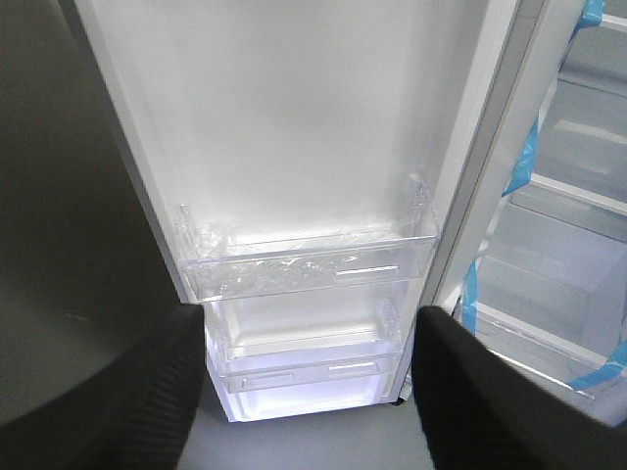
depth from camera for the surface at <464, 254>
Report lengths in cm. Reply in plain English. The range from the camera to the surface at <464, 254> is 67.1 centimetres.
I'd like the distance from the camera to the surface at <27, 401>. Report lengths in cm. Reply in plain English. The distance between the lens and the surface at <27, 401> is 119.6 centimetres.
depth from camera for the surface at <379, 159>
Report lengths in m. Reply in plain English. The camera is separated from the surface at <379, 159> by 0.543 metres.
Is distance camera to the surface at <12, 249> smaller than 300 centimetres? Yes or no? Yes
